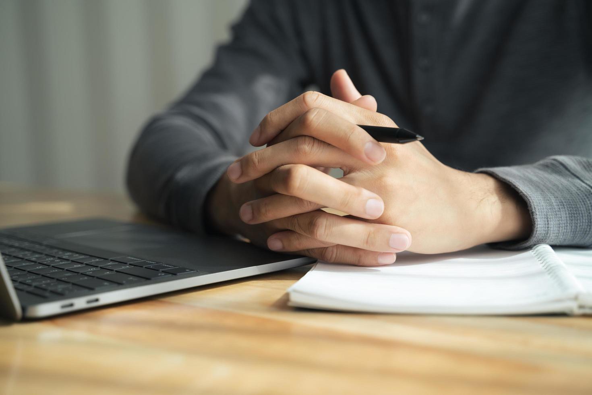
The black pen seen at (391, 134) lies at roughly 45.2 centimeters from the camera.
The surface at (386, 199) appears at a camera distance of 47.9 centimeters.
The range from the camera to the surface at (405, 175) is 48.6 centimeters.
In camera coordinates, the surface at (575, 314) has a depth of 40.3 centimeters.
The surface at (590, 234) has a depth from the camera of 51.0 centimeters.
